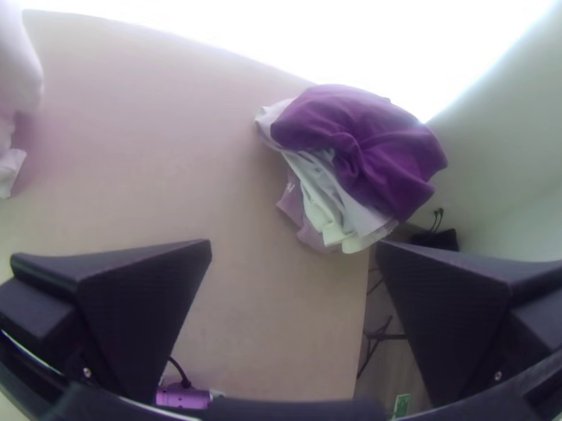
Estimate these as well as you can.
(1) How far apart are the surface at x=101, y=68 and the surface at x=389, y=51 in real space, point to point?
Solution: It's about 30.0 inches.
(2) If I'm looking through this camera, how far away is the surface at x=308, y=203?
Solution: It's about 16.2 inches away.
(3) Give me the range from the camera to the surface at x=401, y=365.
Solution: Its depth is about 48.2 inches.
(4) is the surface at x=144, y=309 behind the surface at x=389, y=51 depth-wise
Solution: No.
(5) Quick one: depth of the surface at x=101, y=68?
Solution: Around 16.1 inches.
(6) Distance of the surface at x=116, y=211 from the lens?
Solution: Its depth is about 13.6 inches.
